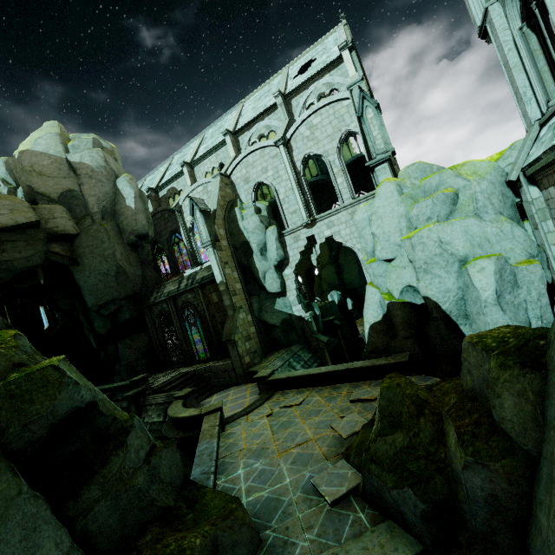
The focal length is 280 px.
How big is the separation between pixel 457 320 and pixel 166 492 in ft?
35.4

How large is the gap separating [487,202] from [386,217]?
3.77m

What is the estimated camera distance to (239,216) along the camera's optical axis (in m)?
21.8

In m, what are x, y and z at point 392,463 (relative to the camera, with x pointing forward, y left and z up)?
(5.23, -2.17, -3.51)

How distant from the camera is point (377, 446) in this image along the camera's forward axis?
18.5 ft

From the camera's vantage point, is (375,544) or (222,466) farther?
(222,466)

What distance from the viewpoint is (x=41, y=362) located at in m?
7.07

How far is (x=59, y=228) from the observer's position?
20688mm

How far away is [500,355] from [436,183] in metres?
9.31

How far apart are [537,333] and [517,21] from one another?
34.5 feet

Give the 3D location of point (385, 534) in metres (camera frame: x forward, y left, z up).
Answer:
(5.12, -1.99, -4.74)

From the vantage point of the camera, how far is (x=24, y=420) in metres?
5.02

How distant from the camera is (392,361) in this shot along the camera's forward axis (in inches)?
462

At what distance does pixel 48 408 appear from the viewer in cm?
524

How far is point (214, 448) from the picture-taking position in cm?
925

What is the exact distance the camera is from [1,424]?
16.1ft

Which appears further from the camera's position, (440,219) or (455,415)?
(440,219)

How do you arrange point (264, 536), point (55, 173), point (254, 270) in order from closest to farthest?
point (264, 536) → point (254, 270) → point (55, 173)

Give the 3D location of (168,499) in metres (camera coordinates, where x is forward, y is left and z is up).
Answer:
(6.28, 2.46, -5.02)

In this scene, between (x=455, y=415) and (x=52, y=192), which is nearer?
(x=455, y=415)

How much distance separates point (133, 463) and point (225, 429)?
6.68 meters

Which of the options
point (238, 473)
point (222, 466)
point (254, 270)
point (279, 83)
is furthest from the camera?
point (279, 83)

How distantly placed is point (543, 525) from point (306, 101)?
2640 centimetres
